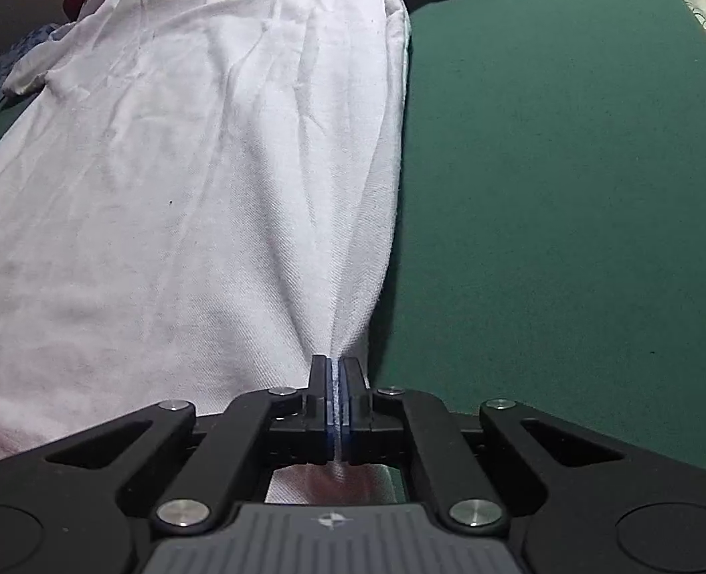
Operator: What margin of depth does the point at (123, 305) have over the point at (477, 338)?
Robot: Roughly 2.3 inches.
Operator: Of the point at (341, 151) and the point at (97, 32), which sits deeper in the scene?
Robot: The point at (97, 32).
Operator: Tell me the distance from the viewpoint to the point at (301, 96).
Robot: Roughly 11.7 inches.
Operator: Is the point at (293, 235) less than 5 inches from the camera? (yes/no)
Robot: No.
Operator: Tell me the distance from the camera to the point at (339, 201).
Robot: Roughly 9.5 inches.
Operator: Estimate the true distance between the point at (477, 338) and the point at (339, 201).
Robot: Roughly 3.9 inches.
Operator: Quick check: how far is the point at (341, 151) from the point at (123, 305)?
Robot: Roughly 5.7 inches.
